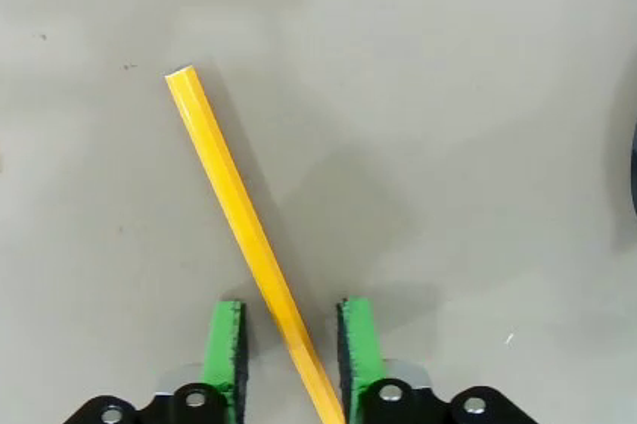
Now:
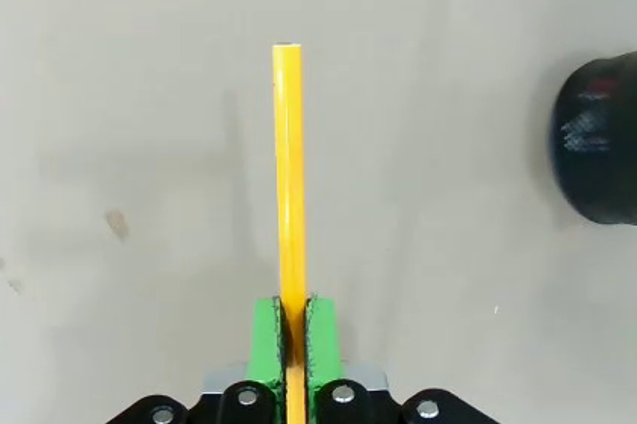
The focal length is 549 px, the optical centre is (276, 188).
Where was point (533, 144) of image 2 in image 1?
[617, 128]
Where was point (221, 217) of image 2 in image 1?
[137, 162]
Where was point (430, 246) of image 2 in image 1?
[443, 246]
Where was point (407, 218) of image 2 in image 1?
[420, 203]
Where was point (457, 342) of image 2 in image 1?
[447, 370]
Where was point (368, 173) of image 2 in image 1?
[375, 128]
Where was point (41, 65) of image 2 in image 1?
out of view
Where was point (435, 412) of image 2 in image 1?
on the gripper
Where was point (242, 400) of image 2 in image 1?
on the gripper
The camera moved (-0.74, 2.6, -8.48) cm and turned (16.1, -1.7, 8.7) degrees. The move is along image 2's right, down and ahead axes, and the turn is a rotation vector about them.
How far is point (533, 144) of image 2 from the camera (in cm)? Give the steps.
In image 1: (617, 128)
Lens distortion: too large to triangulate
Depth ≈ 22.9 cm
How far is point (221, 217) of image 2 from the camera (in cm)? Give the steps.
In image 1: (137, 162)
Lens distortion: small
With the camera's turn undone = (137, 162) rotated by (-16.1, 1.7, -8.7) degrees = (160, 339)
Disparity in y = 339 - 217 = 122 px
Pixels from centre = 339 - 188 = 151 px
Depth = (focal length × move down - pixels from centre × move ahead) / disparity = (549 × 2.6 - 151 × (-8.48)) / 122 = (1427.4 - (-1280.48)) / 122 = 2707.88 / 122 = 22.2 cm
